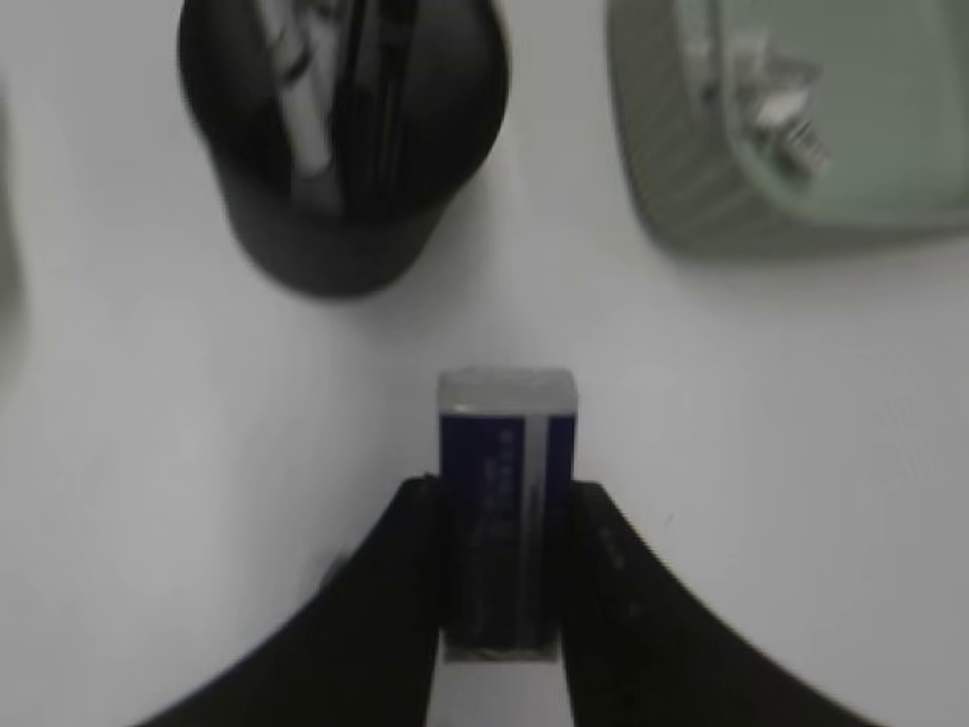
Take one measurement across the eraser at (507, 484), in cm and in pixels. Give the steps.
Real size ≈ 4.8 cm
Edges: (507, 368), (507, 659)
Size in pixels = 659 - 368 = 291 px
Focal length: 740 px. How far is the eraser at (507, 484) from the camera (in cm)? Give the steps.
Depth = focal length · real size / size in pixels = 740 · 4.8 / 291 = 12.2 cm
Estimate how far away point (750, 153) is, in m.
0.238
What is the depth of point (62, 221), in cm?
26.4
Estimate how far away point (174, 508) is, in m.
0.262
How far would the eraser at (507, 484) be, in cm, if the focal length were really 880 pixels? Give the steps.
Depth = focal length · real size / size in pixels = 880 · 4.8 / 291 = 14.5 cm
